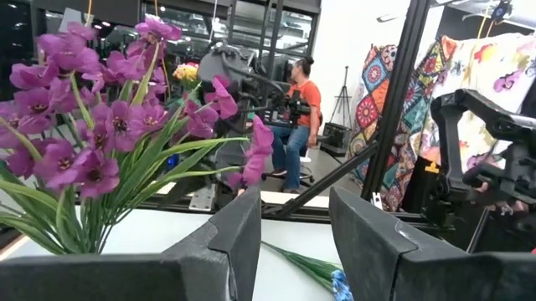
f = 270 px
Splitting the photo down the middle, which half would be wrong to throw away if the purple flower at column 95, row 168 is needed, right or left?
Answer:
left
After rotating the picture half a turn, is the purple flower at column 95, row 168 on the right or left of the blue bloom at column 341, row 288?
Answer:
right
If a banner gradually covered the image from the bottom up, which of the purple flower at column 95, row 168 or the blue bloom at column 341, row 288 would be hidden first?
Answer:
the blue bloom
